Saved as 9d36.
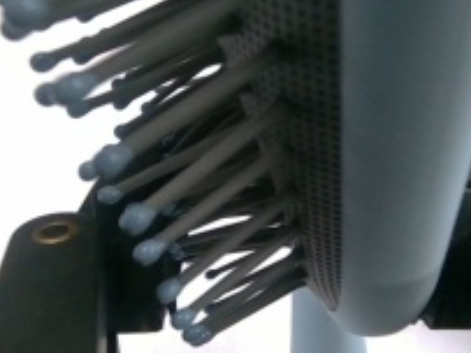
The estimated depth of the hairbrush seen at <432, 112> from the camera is 56 mm.
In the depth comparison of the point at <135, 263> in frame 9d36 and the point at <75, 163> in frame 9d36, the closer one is the point at <135, 263> in frame 9d36.
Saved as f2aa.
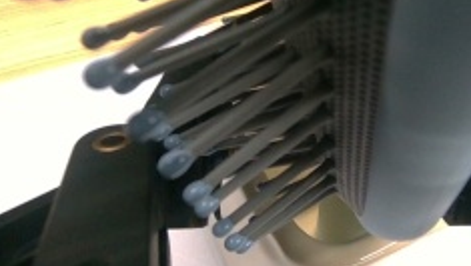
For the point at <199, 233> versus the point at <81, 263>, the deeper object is the point at <199, 233>.
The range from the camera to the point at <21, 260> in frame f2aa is 73 mm.
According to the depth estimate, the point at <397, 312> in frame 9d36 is 82 mm from the camera.
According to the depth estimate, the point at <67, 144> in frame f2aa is 228 mm from the camera.
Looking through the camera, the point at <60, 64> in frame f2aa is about 271 mm away.
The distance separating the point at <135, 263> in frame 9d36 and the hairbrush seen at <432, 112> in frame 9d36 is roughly 52 mm.
